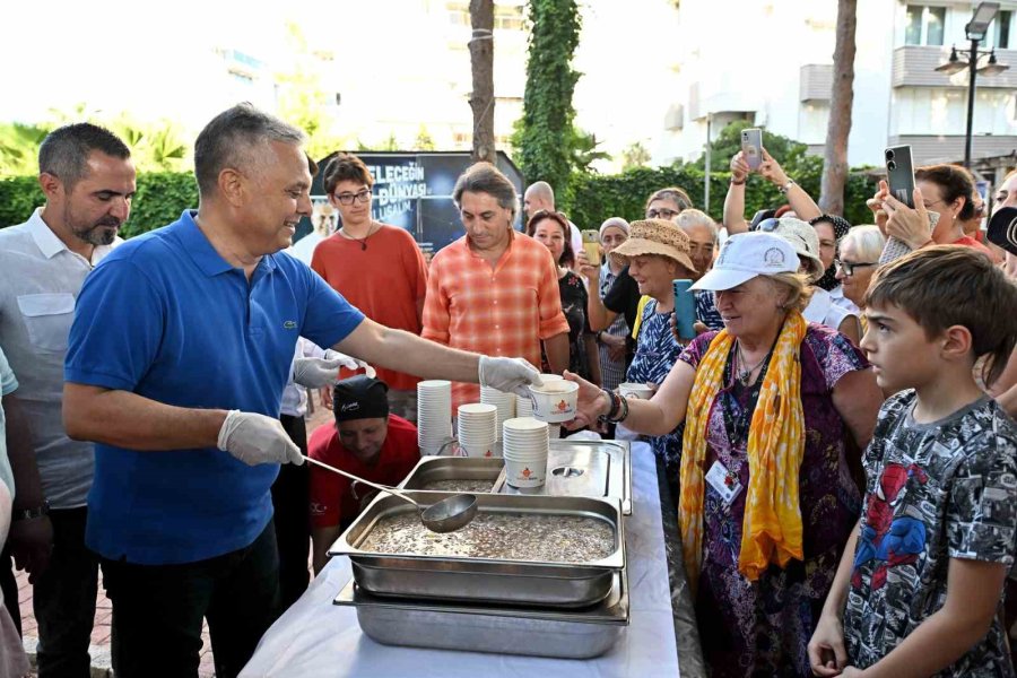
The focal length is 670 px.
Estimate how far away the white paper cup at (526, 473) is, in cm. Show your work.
Opposite edges: (505, 472), (546, 472)
Physical size ≈ 12.4 cm
Size in the image = 546 − 505 = 41 px
Depth = focal length × physical size ÷ size in the image = 670 × 12.4 ÷ 41 = 202.6 cm
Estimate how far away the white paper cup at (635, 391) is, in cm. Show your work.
Opposite edges: (618, 388), (653, 392)
Physical size ≈ 13.9 cm
Size in the image = √((653 − 618)² + (392 − 388)²) = 35 px
Depth = focal length × physical size ÷ size in the image = 670 × 13.9 ÷ 35 = 266.1 cm
